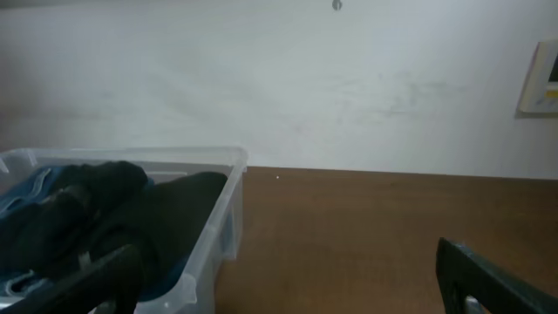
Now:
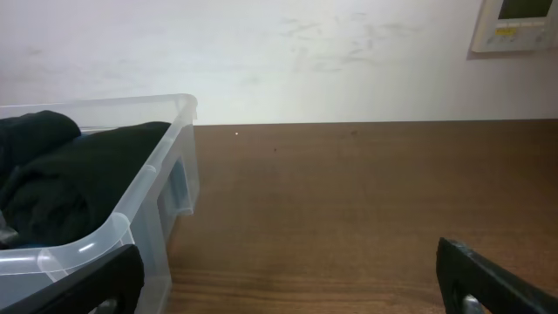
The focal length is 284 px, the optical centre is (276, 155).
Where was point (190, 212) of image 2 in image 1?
[233, 257]
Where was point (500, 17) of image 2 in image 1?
[550, 80]
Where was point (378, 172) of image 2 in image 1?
[418, 231]
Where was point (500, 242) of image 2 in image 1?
out of view
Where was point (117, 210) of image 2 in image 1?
[186, 271]
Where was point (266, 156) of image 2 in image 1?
[305, 204]
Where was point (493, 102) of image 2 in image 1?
[546, 162]
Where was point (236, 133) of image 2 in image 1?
[278, 177]
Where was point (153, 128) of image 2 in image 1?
[210, 181]
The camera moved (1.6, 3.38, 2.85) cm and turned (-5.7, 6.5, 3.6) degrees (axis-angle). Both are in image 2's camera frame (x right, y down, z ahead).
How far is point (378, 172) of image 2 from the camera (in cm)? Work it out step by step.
Same point in image 1: (418, 231)
Lens distortion: small
Without the rotation = (418, 231) rotated by (5.7, -6.5, -3.6) degrees = (381, 191)
Parallax in y = 191 − 172 = 19 px
Pixels from centre = 191 − 155 = 36 px
Depth = (focal length × move down − pixels from centre × move ahead) / parallax = (284 × 3.38 − 36 × 2.85) / 19 = (959.92 − 102.6) / 19 = 857.32 / 19 = 45.1 cm
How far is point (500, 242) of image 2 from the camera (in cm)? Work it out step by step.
Same point in image 1: out of view, so can't triangulate
Estimated depth ≈ 31.5 cm
